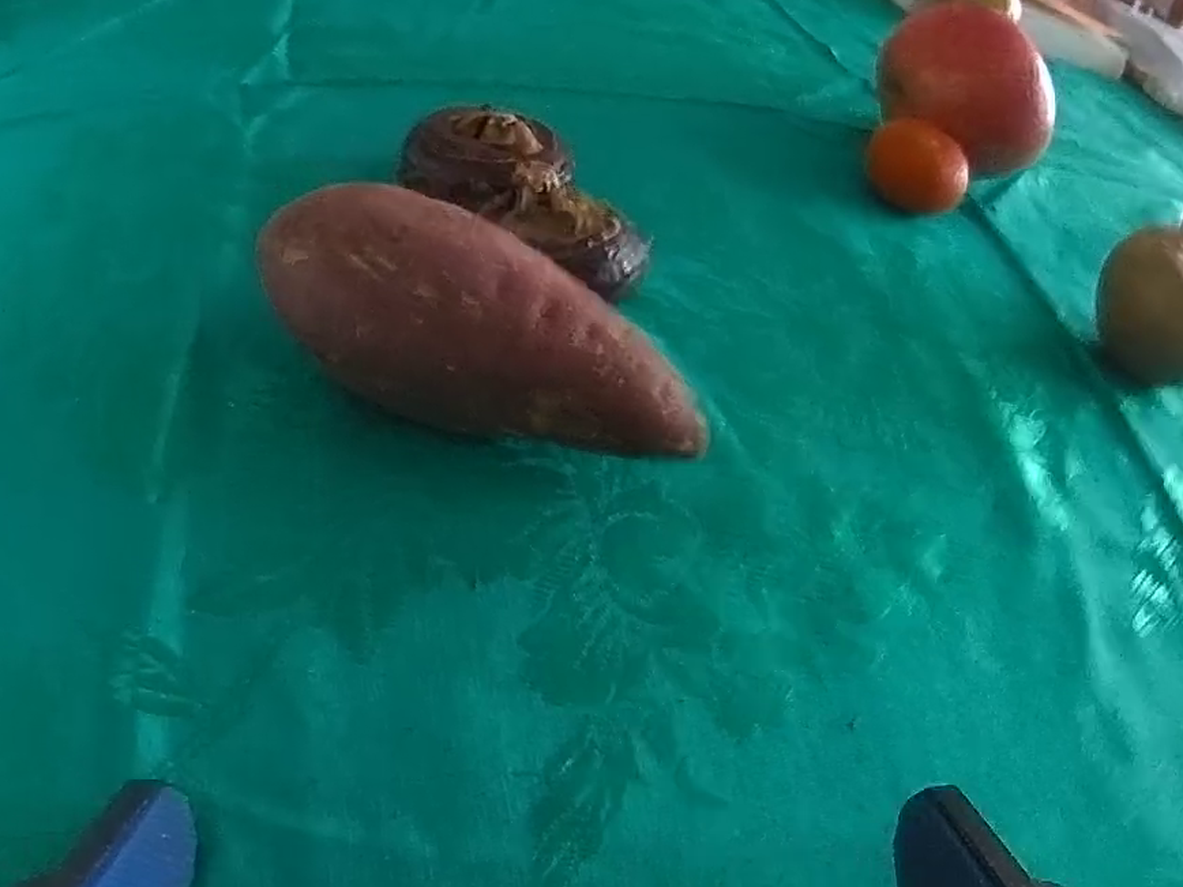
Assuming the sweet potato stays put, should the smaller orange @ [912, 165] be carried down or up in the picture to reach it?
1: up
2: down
2

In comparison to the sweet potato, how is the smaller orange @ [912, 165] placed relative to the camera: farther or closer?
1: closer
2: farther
2

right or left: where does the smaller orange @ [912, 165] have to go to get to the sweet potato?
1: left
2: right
1

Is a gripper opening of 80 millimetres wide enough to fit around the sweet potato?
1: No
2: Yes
2

